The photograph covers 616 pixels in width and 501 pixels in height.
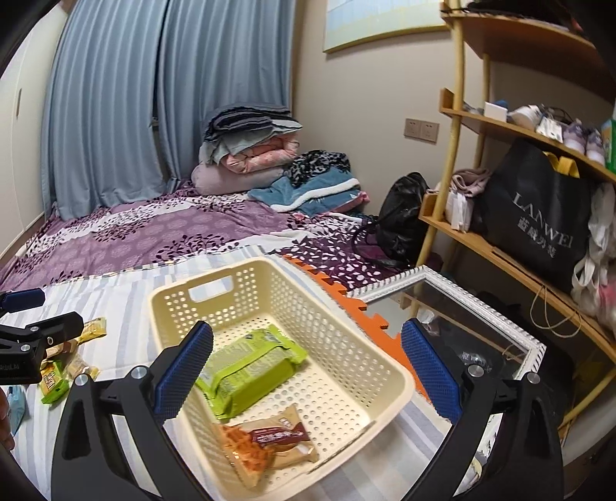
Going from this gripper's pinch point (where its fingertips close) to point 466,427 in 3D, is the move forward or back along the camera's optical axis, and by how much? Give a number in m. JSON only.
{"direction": "back", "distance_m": 0.090}

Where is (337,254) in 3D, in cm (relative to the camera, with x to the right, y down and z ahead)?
(10.4, 0.2, 81.3)

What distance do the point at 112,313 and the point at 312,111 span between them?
1585 millimetres

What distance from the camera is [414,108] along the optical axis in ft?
2.637

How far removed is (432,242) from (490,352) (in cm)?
36.6

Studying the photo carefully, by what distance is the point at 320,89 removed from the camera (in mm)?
1298

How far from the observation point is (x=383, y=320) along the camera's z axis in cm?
40.1

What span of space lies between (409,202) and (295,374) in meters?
0.681

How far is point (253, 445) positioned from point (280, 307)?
0.695 ft

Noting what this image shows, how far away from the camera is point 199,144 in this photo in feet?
4.627

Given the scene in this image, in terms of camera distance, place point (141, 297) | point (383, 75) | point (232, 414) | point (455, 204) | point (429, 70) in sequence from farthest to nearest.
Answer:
point (383, 75) > point (429, 70) > point (455, 204) > point (141, 297) > point (232, 414)

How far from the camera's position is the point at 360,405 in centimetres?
25.1

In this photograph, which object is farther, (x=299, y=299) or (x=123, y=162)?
(x=123, y=162)

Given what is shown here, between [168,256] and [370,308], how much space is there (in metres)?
0.668

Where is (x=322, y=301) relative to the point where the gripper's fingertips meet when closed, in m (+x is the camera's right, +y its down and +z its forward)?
(0.028, 0.052, 0.308)

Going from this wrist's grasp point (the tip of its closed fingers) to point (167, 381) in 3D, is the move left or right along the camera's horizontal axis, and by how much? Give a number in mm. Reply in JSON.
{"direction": "left", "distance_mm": 49}

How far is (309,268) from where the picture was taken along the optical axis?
0.577 metres

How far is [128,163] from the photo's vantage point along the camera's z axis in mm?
1101

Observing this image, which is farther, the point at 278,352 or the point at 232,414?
the point at 278,352

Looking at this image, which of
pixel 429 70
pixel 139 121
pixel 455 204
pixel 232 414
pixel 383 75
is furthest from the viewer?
pixel 139 121

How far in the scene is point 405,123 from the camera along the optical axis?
2.856ft

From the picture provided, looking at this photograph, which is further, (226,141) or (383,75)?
(226,141)

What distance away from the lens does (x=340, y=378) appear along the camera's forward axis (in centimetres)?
27.3

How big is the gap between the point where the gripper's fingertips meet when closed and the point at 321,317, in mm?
152

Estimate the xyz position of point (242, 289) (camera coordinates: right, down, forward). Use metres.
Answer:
(-0.101, 0.055, 0.362)

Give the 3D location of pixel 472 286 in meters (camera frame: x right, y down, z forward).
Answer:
(0.636, 0.124, 0.748)

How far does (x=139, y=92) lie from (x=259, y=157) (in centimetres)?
93.6
